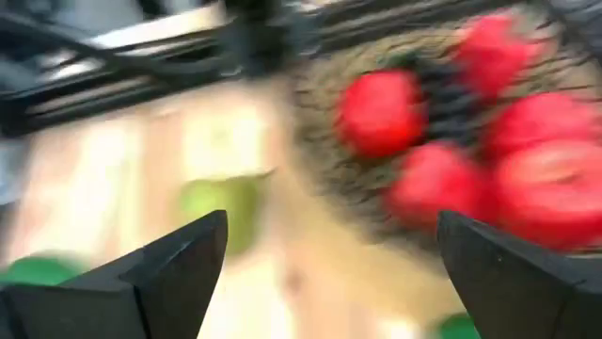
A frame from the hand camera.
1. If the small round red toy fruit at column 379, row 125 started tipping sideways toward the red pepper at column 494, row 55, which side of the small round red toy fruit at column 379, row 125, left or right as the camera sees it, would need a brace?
Right
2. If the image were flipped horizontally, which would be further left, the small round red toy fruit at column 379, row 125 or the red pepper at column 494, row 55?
The red pepper
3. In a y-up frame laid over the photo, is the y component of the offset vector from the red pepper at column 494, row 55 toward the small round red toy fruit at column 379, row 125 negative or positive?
Negative
